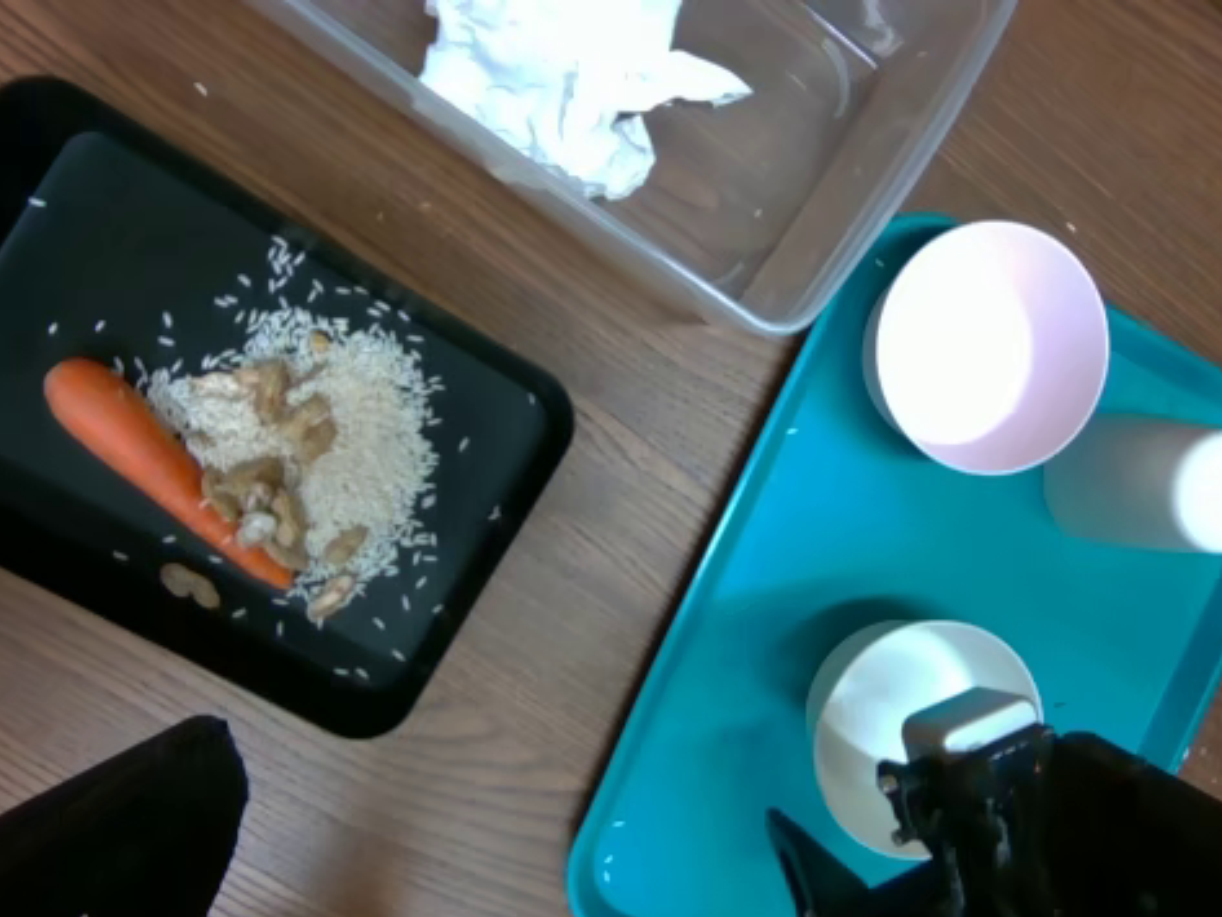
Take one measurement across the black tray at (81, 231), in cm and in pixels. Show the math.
Real size ~ 19.7 cm
Opposite edges: (78, 600), (300, 231)
Size in pixels = sqrt((300 - 78)**2 + (600 - 231)**2) = 431 px
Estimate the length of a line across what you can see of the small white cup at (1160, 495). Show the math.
Real size ~ 6.1 cm
Opposite edges: (1154, 549), (1170, 423)
Size in pixels = sqrt((1170 - 1154)**2 + (549 - 423)**2) = 127 px
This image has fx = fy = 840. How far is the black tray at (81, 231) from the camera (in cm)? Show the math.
Depth = focal length * real size / size in pixels = 840 * 19.7 / 431 = 38.4 cm
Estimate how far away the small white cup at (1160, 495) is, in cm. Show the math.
Depth = focal length * real size / size in pixels = 840 * 6.1 / 127 = 40.3 cm
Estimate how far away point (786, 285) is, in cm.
36.6
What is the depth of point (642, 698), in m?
0.42
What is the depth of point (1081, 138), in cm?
45.0
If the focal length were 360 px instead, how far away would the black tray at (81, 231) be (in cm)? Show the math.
Depth = focal length * real size / size in pixels = 360 * 19.7 / 431 = 16.5 cm
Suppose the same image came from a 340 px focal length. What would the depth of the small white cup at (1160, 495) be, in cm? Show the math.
Depth = focal length * real size / size in pixels = 340 * 6.1 / 127 = 16.3 cm
